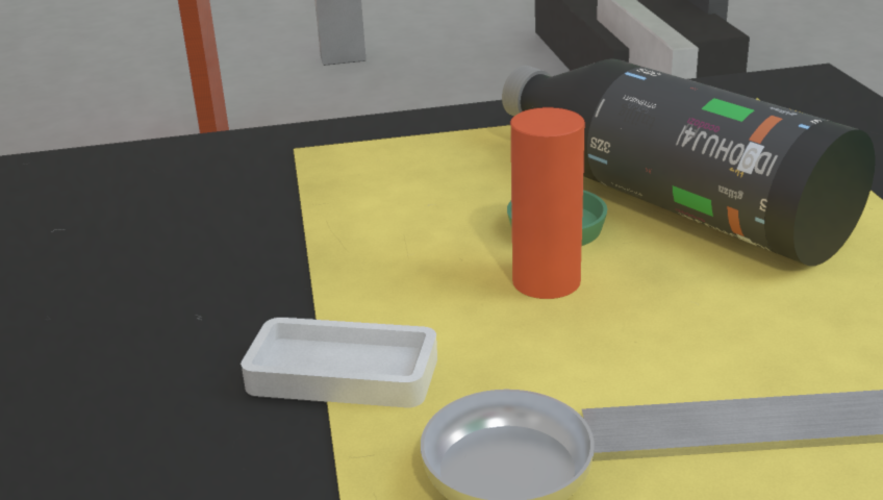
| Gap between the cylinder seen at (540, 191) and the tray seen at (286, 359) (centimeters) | 6.0 centimeters |
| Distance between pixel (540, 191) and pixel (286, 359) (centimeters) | 12.9 centimeters |
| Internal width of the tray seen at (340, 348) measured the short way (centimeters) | 3.1 centimeters |
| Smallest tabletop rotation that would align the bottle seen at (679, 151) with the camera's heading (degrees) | 39 degrees |
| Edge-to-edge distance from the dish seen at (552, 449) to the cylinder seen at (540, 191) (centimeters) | 9.0 centimeters |
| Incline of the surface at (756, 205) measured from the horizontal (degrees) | 88 degrees |
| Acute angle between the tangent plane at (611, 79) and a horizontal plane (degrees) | 23 degrees |
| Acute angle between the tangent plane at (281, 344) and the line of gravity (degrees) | 88 degrees |
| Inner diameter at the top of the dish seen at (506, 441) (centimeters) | 5.8 centimeters |
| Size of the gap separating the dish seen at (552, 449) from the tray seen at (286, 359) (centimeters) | 2.4 centimeters |
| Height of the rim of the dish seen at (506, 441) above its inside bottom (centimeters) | 1.2 centimeters |
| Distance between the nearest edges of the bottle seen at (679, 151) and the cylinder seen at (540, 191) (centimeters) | 5.7 centimeters |
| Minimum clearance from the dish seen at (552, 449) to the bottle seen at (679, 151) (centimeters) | 15.0 centimeters |
